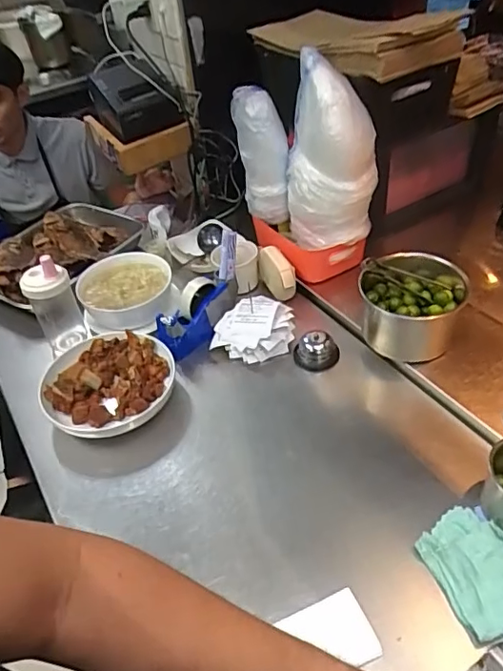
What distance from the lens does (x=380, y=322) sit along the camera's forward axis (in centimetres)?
86.4

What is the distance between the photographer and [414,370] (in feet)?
2.914

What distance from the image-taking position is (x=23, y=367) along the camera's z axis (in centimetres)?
108.3

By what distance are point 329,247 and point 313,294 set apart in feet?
0.337

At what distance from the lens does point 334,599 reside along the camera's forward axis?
642 millimetres

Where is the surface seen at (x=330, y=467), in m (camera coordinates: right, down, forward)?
(0.123, 0.206, 0.830)

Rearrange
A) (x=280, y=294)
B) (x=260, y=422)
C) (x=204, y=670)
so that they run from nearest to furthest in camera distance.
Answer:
(x=204, y=670) → (x=260, y=422) → (x=280, y=294)

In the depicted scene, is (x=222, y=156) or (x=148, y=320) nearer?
(x=148, y=320)

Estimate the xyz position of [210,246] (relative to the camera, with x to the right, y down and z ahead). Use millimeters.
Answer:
(-95, -203, 1215)

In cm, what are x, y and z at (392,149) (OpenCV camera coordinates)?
(29.0, -38.2, 109.0)

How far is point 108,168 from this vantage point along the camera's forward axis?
1453 mm

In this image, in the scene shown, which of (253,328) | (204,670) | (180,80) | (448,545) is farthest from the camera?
(180,80)

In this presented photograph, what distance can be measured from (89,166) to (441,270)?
1.018 meters

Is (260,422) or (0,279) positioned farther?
(0,279)

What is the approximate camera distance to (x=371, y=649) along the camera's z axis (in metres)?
0.607

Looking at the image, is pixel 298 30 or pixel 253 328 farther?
pixel 298 30

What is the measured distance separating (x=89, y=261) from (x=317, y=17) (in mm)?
707

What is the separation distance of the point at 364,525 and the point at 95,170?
1.188 metres

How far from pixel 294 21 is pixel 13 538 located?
1126 millimetres

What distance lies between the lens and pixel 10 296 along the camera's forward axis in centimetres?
110.7

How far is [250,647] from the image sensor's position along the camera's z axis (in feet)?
1.330

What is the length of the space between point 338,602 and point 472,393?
0.400m

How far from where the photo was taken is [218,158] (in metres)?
1.255
